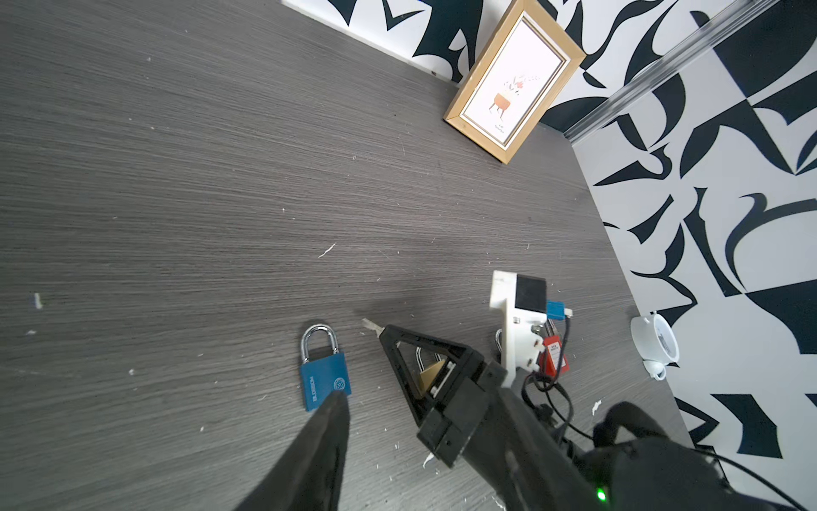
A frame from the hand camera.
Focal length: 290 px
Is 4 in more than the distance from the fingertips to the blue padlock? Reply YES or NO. NO
